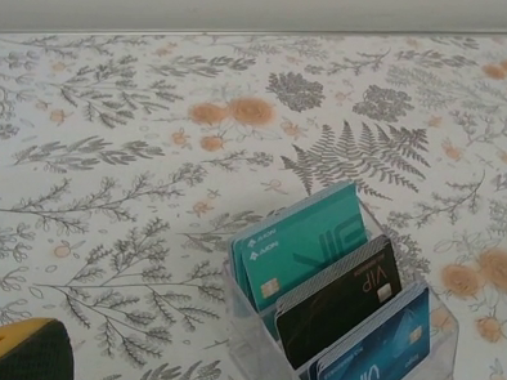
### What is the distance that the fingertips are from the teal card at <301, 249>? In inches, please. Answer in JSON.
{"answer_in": 7.8}

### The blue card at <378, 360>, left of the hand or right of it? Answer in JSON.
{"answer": "right"}

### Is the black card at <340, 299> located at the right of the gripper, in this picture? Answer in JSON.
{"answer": true}

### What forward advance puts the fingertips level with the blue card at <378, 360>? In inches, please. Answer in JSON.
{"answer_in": 5.3}

